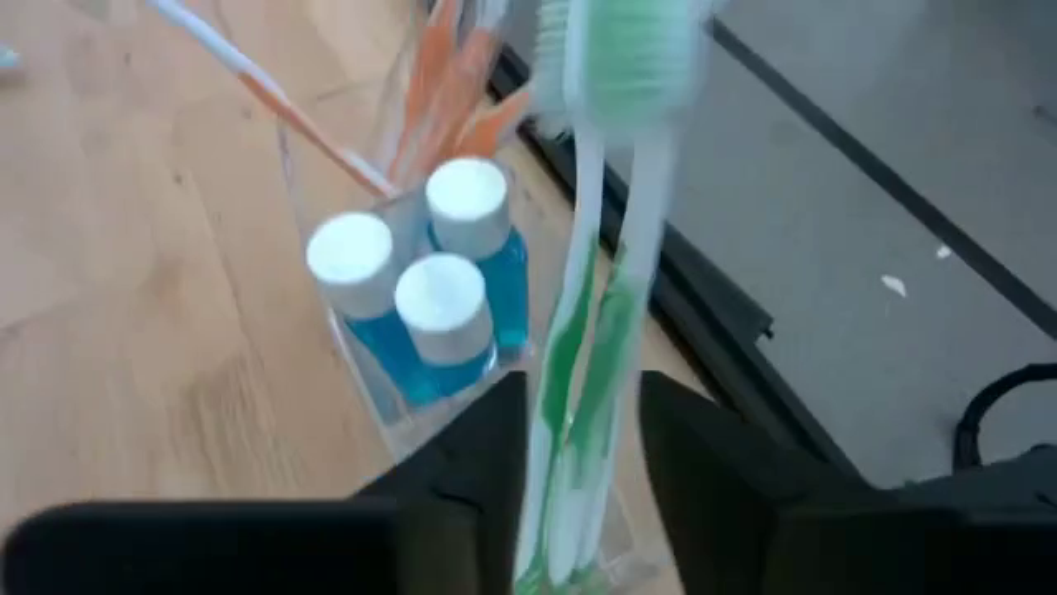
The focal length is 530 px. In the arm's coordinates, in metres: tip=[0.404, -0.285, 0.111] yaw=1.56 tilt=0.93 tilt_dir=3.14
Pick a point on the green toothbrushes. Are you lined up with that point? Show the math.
Green toothbrushes: at (588, 248)
Where the gripper would land if it went straight down: (561, 499)
Offset right in the picture: about 0.003 m
Offset up in the picture: about 0.027 m
Picture right, in the arm's axes = (cos(yaw), sin(yaw)) = (cos(1.56), sin(1.56)) = (0.011, 1.000)
Picture up, in the arm's axes = (-sin(yaw), cos(yaw)) = (-1.000, 0.011)
Move = offset right * picture right + offset up * picture up = 0.003 * (0.011, 1.000) + 0.027 * (-1.000, 0.011) = (-0.027, 0.003) m
Target = tip + move = (0.404, -0.285) + (-0.027, 0.003) = (0.377, -0.282) m
Length of the move = sqrt((-0.027)^2 + 0.003^2) = 0.027 m
Lined up (within 0.02 m)? 0.027 >= 0.02, so no
